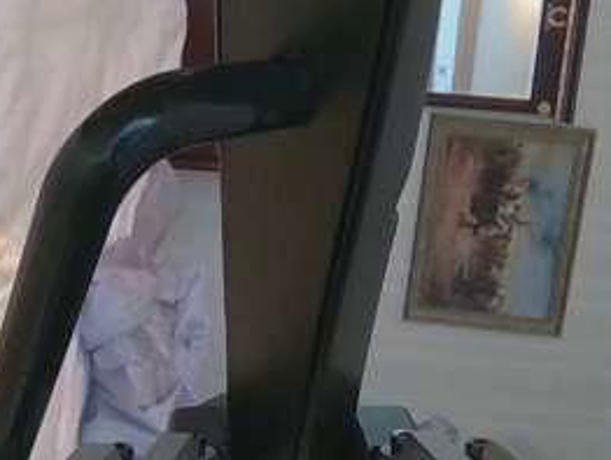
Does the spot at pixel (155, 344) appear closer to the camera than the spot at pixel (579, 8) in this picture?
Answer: Yes
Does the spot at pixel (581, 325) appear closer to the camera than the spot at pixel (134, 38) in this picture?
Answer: No
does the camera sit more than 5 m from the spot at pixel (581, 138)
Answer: No
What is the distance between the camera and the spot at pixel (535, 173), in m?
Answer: 3.51 m
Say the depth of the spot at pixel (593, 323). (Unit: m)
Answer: 3.68 m
